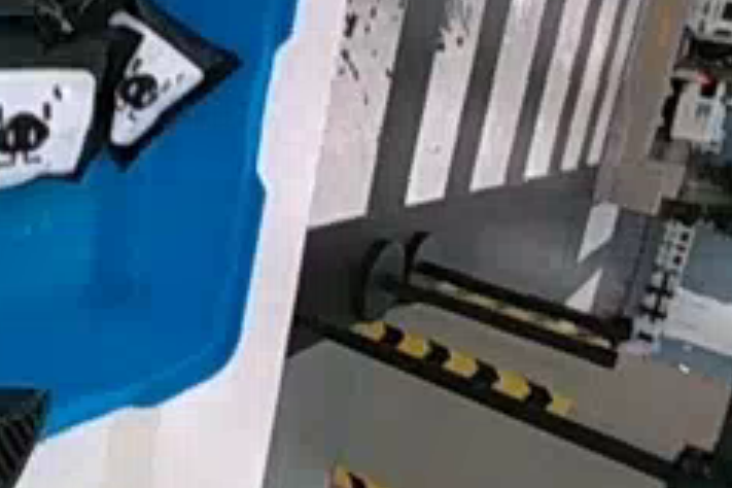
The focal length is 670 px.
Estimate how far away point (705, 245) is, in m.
10.716
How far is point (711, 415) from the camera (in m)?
2.321
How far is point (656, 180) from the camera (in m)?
6.321
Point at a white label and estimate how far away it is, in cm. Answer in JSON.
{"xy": [13, 112], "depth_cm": 27.3}
